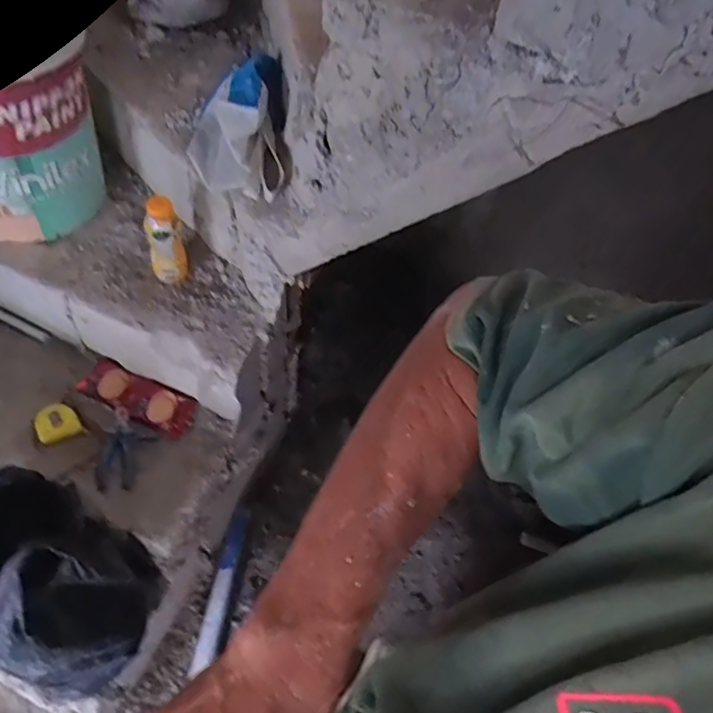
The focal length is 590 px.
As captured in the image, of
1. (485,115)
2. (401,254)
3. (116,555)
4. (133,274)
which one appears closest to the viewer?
(485,115)

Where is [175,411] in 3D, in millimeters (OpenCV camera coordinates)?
(-335, 102, 1086)

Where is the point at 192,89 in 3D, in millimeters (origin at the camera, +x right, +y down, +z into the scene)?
(-313, -508, 1117)

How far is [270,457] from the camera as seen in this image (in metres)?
1.389

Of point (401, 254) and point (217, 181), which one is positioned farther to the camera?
point (401, 254)

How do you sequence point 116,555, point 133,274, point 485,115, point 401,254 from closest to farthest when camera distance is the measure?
point 485,115 → point 116,555 → point 133,274 → point 401,254

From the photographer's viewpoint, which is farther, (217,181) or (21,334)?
(21,334)

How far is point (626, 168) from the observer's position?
1.212m

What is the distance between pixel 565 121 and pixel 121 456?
34.19 inches

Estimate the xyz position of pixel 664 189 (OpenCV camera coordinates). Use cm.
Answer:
(64.0, -34.7, 122.0)

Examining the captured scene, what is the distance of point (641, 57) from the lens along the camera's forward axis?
0.558 metres

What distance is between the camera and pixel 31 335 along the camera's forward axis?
3.796 ft

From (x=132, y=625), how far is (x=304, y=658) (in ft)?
2.806

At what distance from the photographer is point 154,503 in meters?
1.022

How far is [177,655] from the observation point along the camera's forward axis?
1.207 m

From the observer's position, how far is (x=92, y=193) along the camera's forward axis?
109.7cm

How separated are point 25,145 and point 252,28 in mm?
565

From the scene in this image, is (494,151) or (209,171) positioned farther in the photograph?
(209,171)

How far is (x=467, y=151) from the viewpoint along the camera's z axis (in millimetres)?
709

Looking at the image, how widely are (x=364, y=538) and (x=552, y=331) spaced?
0.138 m

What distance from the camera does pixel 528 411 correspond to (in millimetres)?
270

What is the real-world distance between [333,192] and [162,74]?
537 mm

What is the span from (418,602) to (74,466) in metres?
0.775
